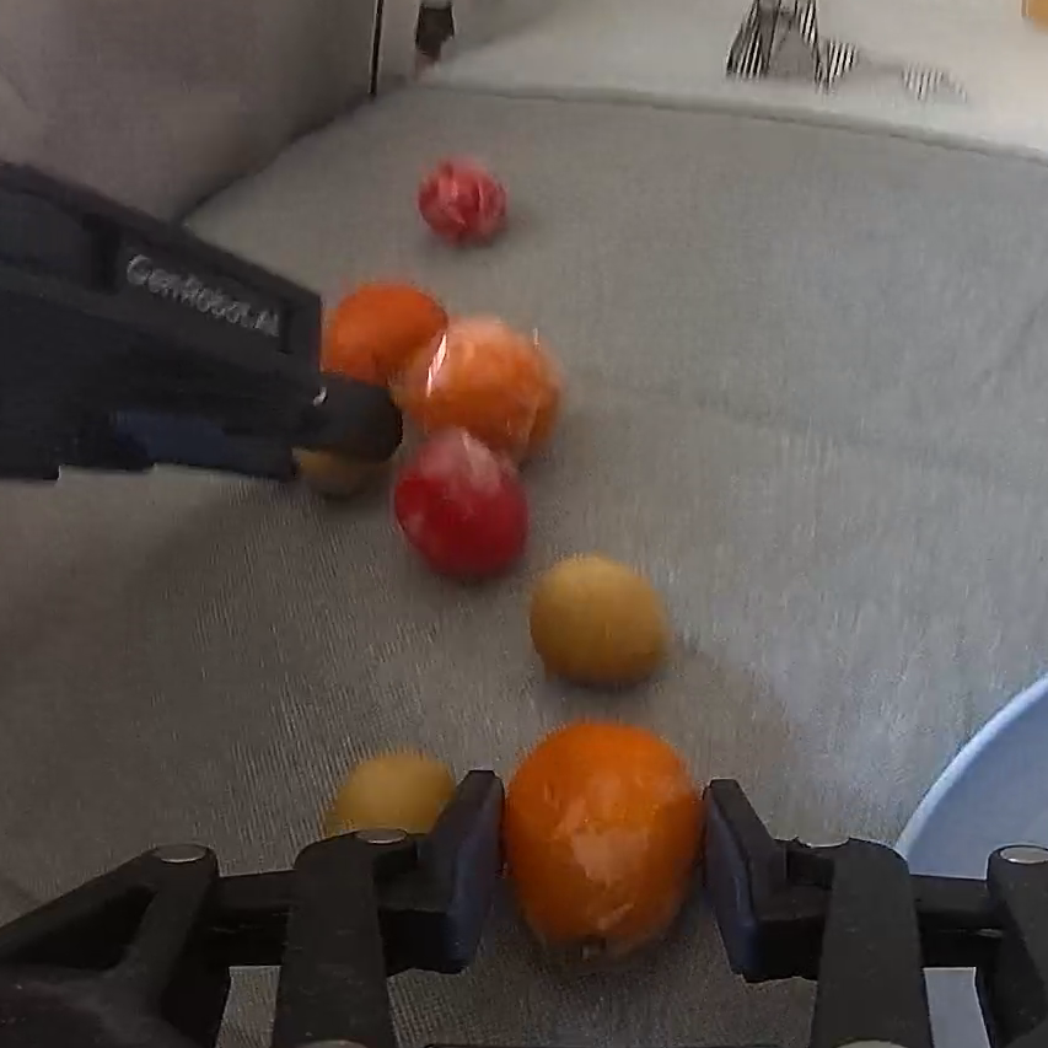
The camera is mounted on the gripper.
In the displayed image, does the orange @ (602,809) lie down or up relative to the small tan fruit @ (596,614)?
down
Can you confirm whether the small tan fruit @ (596,614) is narrower than 7 cm? True or false?
true
quick depth q: does the small tan fruit @ (596,614) need to go farther from the cam or closer to the cam to get to the orange @ (602,809)?
closer
